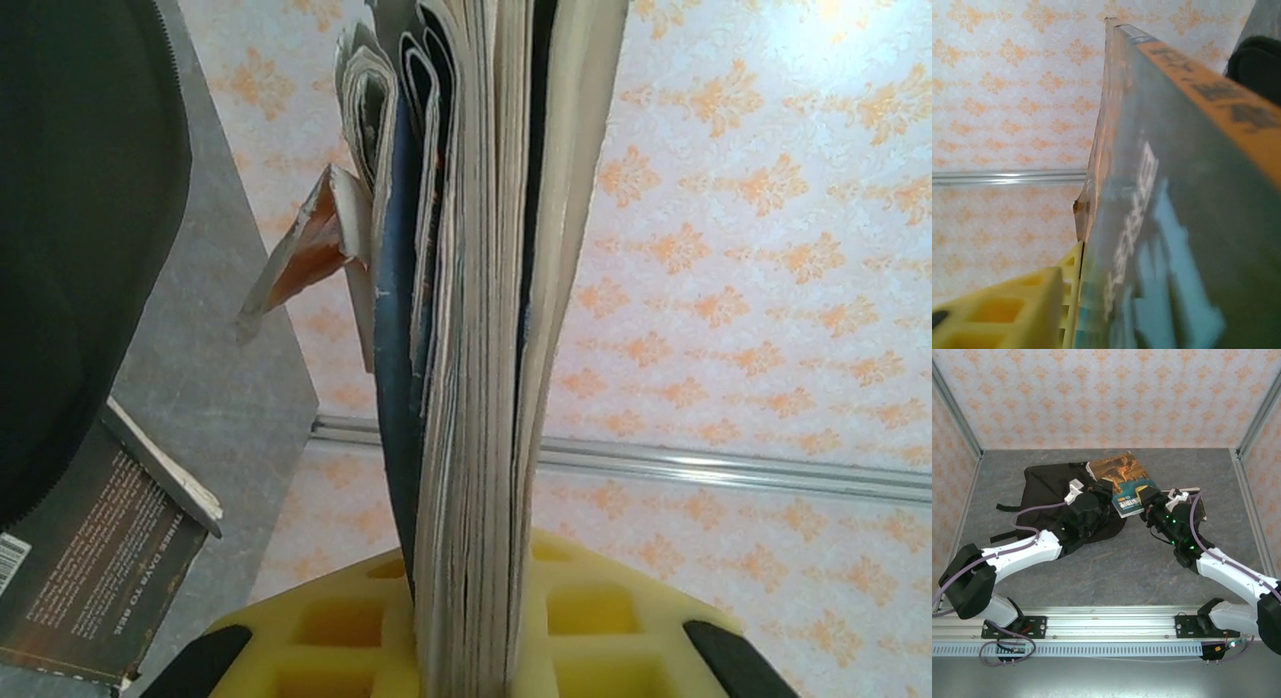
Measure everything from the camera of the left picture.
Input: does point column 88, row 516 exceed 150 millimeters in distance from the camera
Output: Yep
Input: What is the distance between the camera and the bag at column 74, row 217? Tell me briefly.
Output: Around 210 millimeters.
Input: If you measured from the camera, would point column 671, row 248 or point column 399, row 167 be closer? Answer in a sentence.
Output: Point column 399, row 167 sits closer.
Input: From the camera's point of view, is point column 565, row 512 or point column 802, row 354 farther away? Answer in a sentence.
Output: Point column 565, row 512 is more distant.
